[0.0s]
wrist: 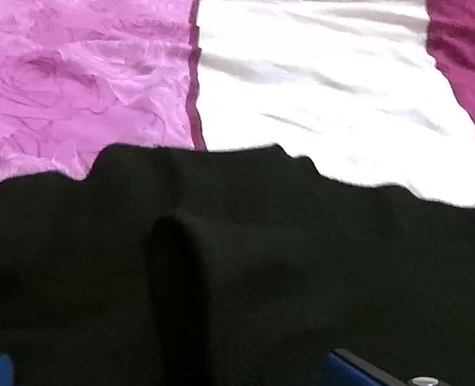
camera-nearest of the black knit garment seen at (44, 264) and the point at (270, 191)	The black knit garment seen at (44, 264)
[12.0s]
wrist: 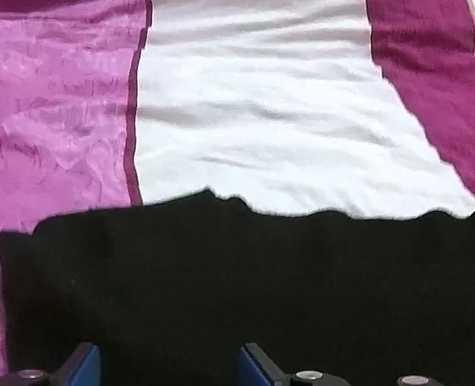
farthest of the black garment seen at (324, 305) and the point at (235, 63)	The point at (235, 63)
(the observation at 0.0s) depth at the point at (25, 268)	18 cm
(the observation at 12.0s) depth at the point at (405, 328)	25 cm
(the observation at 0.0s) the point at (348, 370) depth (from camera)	12 cm
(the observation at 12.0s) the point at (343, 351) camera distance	23 cm
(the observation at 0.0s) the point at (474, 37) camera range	59 cm
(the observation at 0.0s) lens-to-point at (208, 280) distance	18 cm
